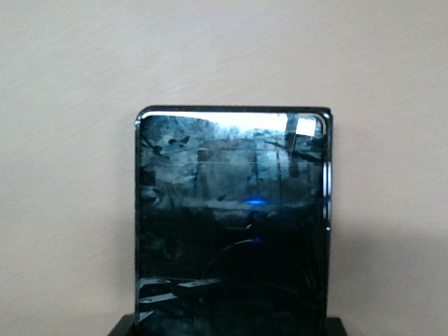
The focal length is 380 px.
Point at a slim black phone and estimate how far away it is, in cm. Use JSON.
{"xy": [234, 179], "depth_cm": 13.4}
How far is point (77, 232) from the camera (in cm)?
15.4
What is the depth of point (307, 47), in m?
0.15
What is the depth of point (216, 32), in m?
0.15
